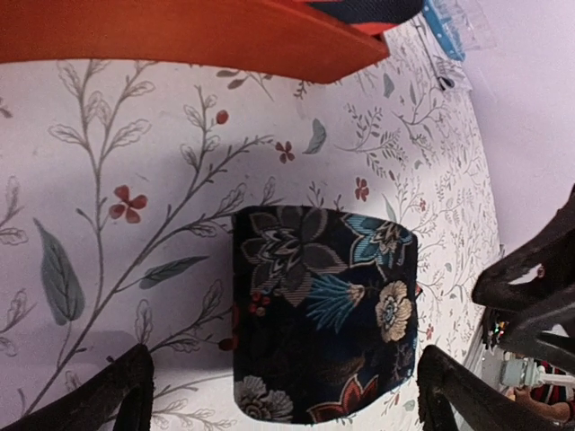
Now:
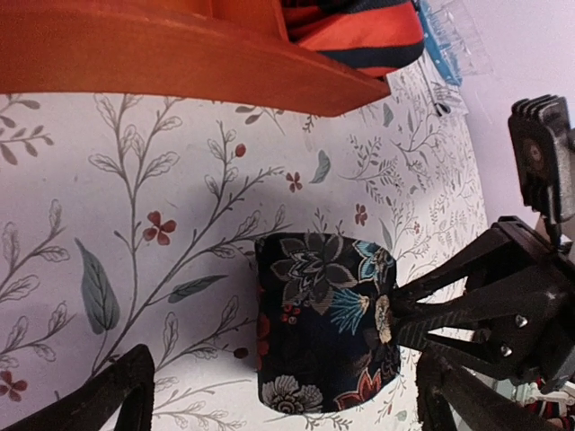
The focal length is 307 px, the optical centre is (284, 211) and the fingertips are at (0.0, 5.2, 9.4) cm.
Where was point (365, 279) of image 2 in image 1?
[360, 263]
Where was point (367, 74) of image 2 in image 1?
[361, 31]
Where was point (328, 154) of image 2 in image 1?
[323, 123]
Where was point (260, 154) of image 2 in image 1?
[245, 122]
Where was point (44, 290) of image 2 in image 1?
[1, 277]
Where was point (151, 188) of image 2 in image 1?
[118, 159]
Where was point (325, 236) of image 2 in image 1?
[303, 210]
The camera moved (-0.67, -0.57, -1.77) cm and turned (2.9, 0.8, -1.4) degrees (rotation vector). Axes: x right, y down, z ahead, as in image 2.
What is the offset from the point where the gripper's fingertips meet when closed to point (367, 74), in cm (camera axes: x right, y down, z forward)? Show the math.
Match in image 1: (361, 31)
Lens distortion: too large to triangulate
Depth ≈ 15.2 cm
Right of the camera ≈ 4.5 cm
Down from the camera ≈ -7.5 cm
From the fingertips = (right, down, depth) - fingertips = (4.5, -7.5, 15.2) - (0.0, 5.2, 9.4) = (4.5, -12.7, 5.8) cm
Would closing now pinch that exact spot? no
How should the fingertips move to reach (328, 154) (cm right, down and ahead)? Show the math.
Match in image 1: (323, 123)
Lens distortion: too large to triangulate
Depth ≈ 20.0 cm
Right of the camera = (x - centre x) × depth / focal length = (328 - 284) × 20.0 / 307 = 2.9 cm
Down from the camera = (y - centre y) × depth / focal length = (154 - 211) × 20.0 / 307 = -3.7 cm
From the fingertips = (right, down, depth) - fingertips = (2.9, -3.7, 20.0) - (0.0, 5.2, 9.4) = (2.9, -8.9, 10.6) cm
Would closing now pinch that exact spot? no
